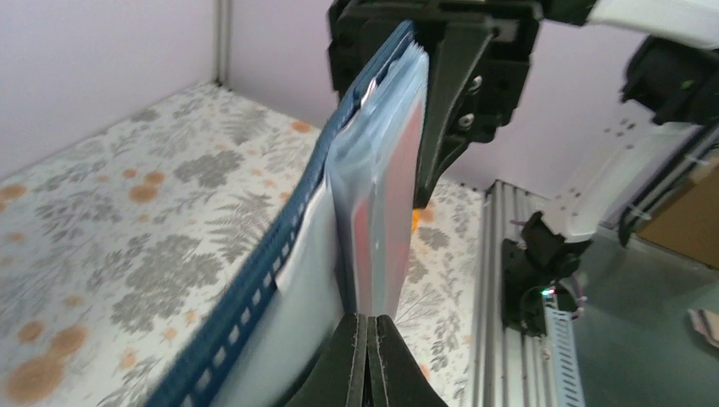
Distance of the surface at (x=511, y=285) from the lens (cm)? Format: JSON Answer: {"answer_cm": 61.4}
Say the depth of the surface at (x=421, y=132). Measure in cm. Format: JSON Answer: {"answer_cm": 13.7}
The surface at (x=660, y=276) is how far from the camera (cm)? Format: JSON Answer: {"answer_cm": 75.8}
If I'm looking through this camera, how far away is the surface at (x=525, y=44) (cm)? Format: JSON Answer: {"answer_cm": 17.3}
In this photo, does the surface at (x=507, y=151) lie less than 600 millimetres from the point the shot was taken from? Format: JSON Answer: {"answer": false}
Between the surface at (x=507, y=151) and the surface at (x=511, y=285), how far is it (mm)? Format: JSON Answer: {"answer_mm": 344}
